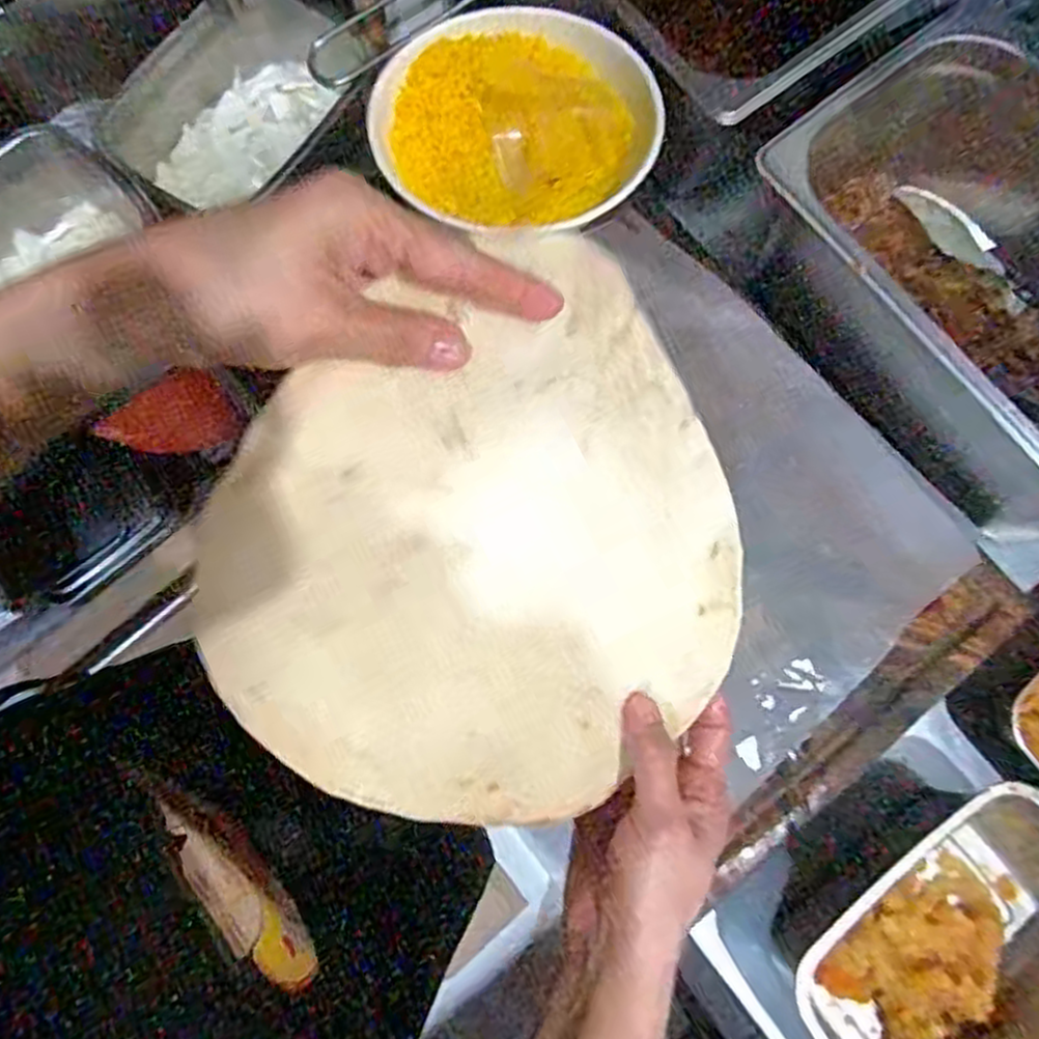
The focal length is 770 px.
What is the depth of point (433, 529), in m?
0.309
